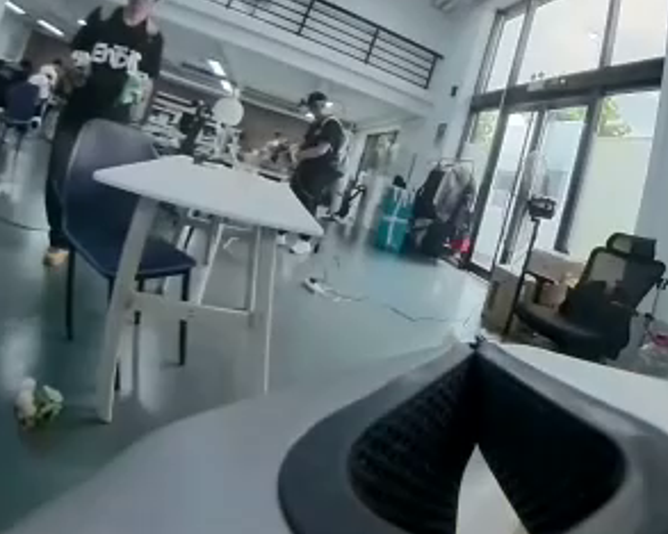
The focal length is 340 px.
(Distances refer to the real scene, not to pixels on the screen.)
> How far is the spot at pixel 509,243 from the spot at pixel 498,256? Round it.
My estimate is 0.21 meters.
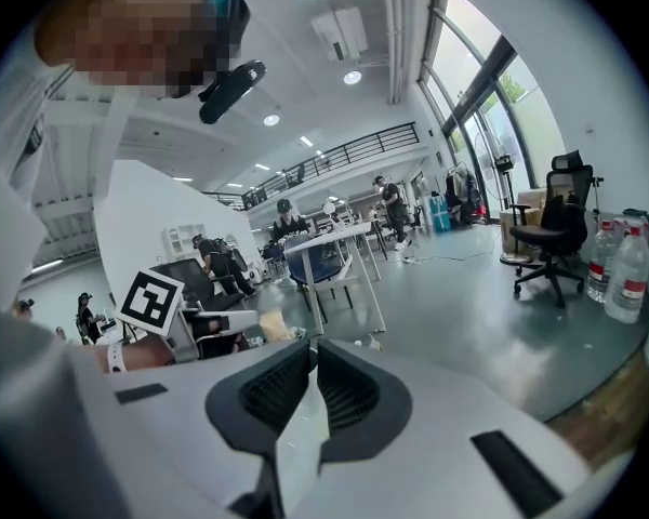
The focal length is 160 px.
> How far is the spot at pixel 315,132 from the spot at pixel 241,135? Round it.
My estimate is 2.94 meters.
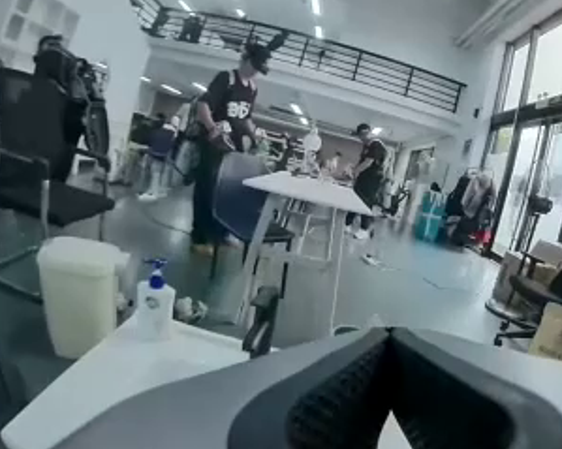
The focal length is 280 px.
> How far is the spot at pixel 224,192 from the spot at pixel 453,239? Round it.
My estimate is 4.14 meters.
